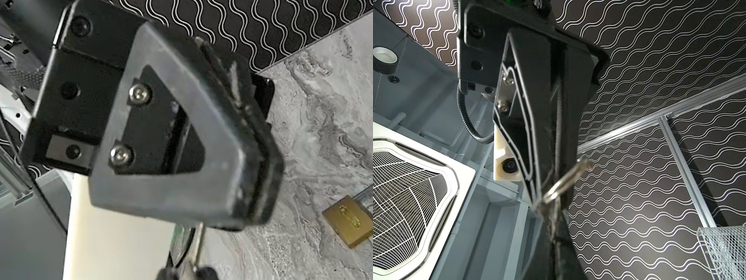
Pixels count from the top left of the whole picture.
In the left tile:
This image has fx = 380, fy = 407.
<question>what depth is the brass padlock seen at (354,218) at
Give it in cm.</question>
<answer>52.9</answer>
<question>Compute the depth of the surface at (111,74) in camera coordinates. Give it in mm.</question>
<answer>142</answer>
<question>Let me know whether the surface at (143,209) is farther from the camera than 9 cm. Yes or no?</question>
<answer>Yes.</answer>
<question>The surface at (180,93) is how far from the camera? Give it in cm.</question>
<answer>10.4</answer>
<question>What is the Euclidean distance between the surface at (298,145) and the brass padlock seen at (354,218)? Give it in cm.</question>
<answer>16.0</answer>
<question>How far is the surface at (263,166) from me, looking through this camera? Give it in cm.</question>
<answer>8.0</answer>
